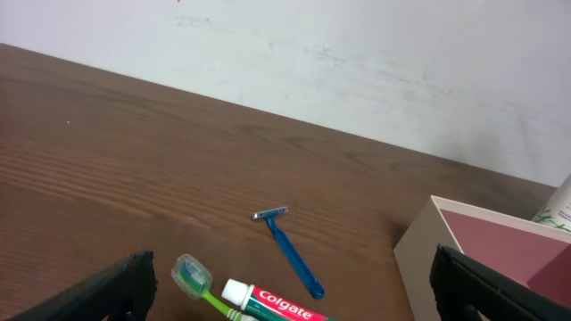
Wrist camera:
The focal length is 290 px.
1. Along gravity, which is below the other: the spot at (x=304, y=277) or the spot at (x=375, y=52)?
The spot at (x=304, y=277).
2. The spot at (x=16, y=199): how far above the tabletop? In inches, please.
About 0.0in.
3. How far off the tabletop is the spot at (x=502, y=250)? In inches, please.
About 1.6in.
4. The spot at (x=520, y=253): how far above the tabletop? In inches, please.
About 1.7in.
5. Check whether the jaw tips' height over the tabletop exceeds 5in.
Yes.
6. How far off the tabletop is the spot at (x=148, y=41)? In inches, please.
About 3.1in.
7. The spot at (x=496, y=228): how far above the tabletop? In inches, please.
About 2.8in.
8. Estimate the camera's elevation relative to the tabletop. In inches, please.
About 9.7in.
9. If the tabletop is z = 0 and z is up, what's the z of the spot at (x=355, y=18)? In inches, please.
About 8.5in.
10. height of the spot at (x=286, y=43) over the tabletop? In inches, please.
About 5.6in.
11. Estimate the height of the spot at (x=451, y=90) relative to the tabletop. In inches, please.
About 5.7in.
